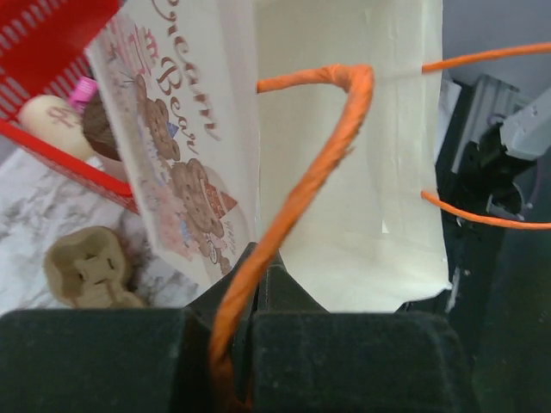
- Work out how far pixel (293,353) is from the camera's viewpoint.
[A] 3.2 cm
[B] 6.5 cm
- [A]
- Relative to the camera, is pixel (128,187) farther off than pixel (481,110)?
[A] Yes
[B] No
- [B]
- Is pixel (443,174) less than 40 cm from the camera?
[A] Yes
[B] No
- [B]
- Can you tell how far pixel (154,336) is from the camera?
[A] 1.8 cm
[B] 3.3 cm
[C] 1.0 cm
- [B]
